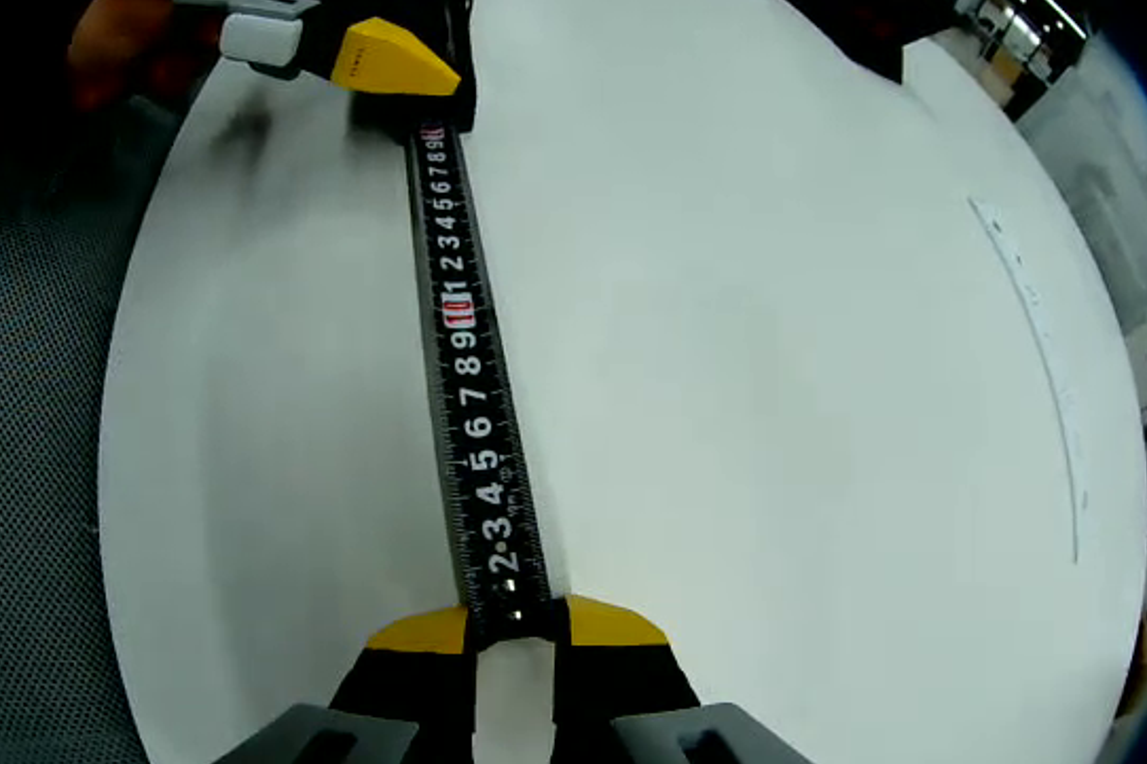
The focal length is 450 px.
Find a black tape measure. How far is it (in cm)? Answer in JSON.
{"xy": [485, 487], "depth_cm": 11.4}
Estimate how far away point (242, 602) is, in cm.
12.3
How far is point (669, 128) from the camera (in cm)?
18.5
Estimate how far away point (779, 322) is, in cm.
15.1
